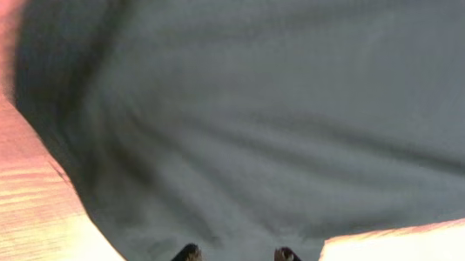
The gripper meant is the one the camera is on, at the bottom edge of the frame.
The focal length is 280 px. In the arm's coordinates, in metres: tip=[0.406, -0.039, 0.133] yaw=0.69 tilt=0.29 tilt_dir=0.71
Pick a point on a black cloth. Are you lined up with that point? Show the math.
Black cloth: at (258, 125)
Spot straight below the gripper: (185, 123)
Error right in the image ~ 0.059 m
Error up in the image ~ -0.007 m
Image right, in the arm's axes = (cos(yaw), sin(yaw)) = (cos(0.69), sin(0.69)) = (0.771, 0.637)
Image up, in the arm's axes = (-sin(yaw), cos(yaw)) = (-0.637, 0.771)
Move = error right * image right + error up * image up = 0.059 * (0.771, 0.637) + (-0.007) * (-0.637, 0.771) = (0.050, 0.032) m
New position = tip + move = (0.406, -0.039) + (0.050, 0.032) = (0.456, -0.007) m
Distance to move = sqrt(0.050**2 + 0.032**2) = 0.059 m
Lined up (within 0.02 m)? 0.059 >= 0.02, so no
